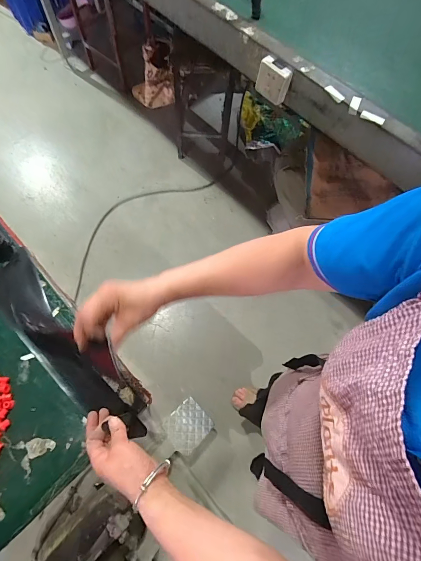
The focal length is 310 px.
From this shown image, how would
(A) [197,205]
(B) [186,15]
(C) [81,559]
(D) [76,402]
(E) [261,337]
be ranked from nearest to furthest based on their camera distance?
(D) [76,402]
(B) [186,15]
(C) [81,559]
(E) [261,337]
(A) [197,205]

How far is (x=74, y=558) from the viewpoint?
3.229 feet

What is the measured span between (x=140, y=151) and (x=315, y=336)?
129.0cm

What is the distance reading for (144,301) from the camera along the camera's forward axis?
15.94 inches

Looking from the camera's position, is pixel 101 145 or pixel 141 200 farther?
pixel 101 145

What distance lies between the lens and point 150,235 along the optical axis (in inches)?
58.97

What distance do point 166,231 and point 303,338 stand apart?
31.39 inches

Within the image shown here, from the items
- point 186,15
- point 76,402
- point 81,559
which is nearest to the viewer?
point 76,402

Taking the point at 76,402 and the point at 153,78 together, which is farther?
the point at 153,78

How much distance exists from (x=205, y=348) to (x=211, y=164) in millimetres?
942

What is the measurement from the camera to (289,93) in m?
0.796

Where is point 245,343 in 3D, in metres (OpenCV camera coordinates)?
(0.145, 0.270, 1.368)

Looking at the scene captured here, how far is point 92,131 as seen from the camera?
1682 millimetres

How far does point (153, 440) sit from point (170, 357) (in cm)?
31.3

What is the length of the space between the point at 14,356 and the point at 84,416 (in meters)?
0.162

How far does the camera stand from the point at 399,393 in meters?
0.214

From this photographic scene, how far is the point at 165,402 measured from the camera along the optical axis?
1.230 metres

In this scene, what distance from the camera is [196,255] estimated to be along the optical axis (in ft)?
5.041

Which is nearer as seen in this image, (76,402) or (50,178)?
(76,402)

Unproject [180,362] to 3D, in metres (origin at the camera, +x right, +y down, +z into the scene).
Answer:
(-0.131, 0.341, 1.302)

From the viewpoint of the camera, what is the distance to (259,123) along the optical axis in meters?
1.649

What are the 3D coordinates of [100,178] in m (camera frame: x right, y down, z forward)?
(-0.588, -0.543, 1.576)

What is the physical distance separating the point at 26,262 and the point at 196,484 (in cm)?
100.0
